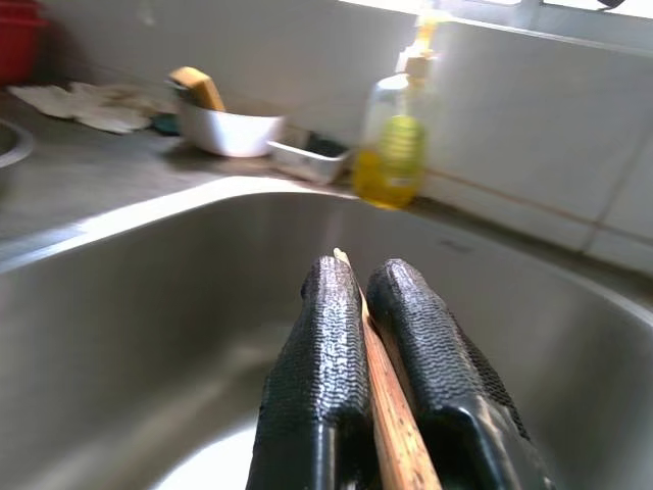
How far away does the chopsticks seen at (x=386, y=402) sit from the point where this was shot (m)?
0.061 m
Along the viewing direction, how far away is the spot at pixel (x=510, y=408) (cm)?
6.0 cm
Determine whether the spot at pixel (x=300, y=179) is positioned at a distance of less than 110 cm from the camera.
Yes
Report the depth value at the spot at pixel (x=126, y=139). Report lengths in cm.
47.8 cm
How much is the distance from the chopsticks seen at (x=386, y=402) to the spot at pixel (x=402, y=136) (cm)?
36.6 cm
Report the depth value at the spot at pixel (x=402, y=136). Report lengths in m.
0.399 m
